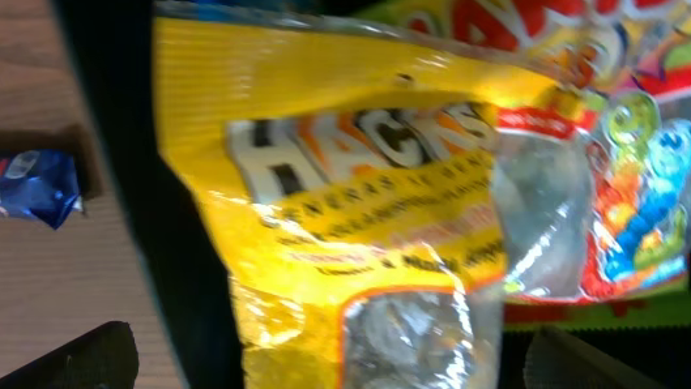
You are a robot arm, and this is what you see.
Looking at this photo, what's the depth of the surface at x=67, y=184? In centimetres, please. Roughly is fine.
17
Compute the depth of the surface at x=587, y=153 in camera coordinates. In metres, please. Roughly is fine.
0.15
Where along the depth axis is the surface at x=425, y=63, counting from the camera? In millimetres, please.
111
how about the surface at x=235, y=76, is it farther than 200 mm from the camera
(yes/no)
no
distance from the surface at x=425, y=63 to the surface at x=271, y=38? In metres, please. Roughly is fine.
0.04
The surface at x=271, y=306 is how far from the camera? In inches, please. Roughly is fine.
4
